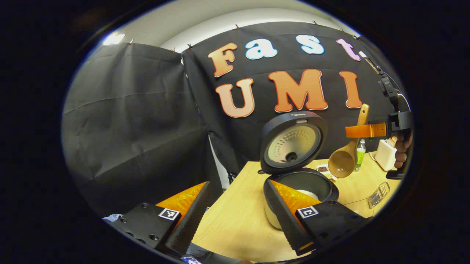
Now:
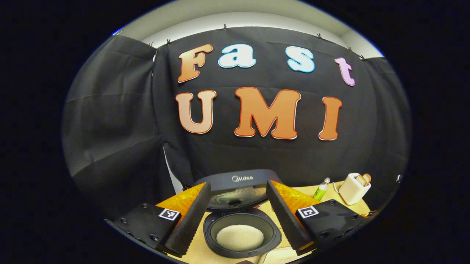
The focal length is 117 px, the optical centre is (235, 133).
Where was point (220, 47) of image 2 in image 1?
[243, 44]
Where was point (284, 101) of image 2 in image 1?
[309, 78]
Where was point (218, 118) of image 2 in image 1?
[258, 100]
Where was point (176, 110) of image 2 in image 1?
[218, 101]
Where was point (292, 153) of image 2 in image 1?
[327, 123]
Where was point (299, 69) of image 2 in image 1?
[312, 52]
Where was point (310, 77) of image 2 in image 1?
[323, 57]
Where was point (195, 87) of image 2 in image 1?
[232, 78]
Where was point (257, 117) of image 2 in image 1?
[292, 93]
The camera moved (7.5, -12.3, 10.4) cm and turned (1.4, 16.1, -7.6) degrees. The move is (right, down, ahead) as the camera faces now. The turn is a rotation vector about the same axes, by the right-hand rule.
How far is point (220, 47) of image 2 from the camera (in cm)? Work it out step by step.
Match in image 1: (243, 44)
Lens distortion: too large to triangulate
Depth by eye ≈ 57.7 cm
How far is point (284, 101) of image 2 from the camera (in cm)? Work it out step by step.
Match in image 1: (309, 78)
Lens distortion: too large to triangulate
Depth by eye ≈ 55.9 cm
